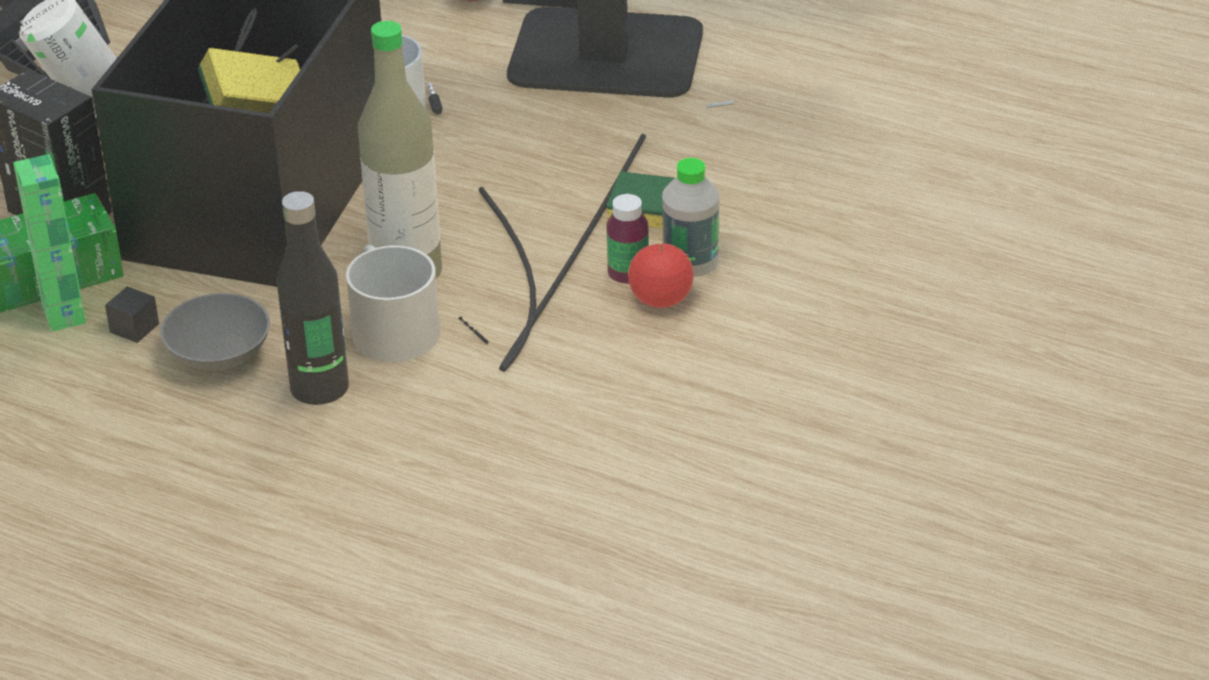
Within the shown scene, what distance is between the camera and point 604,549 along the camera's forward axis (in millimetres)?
2371

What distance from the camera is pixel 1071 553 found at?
235.4cm

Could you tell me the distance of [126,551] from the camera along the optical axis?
93.72 inches

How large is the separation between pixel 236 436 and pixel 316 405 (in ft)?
0.290

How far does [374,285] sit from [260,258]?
135mm

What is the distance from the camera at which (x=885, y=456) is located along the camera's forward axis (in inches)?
97.02

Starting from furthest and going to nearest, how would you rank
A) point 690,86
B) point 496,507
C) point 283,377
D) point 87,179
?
point 690,86 > point 87,179 > point 283,377 > point 496,507

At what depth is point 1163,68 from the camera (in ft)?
9.806

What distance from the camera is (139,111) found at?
2.596 m

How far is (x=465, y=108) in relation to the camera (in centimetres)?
295.1

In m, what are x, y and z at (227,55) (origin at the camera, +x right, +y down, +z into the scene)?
(-0.402, -0.303, 2.697)

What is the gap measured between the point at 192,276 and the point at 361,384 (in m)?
0.269

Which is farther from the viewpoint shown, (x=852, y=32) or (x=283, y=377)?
(x=852, y=32)

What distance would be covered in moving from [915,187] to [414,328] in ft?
2.004

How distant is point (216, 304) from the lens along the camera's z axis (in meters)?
2.629

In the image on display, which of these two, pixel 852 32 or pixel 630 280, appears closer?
pixel 630 280

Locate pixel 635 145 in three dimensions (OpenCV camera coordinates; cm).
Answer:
(3.5, -22.0, 287.3)
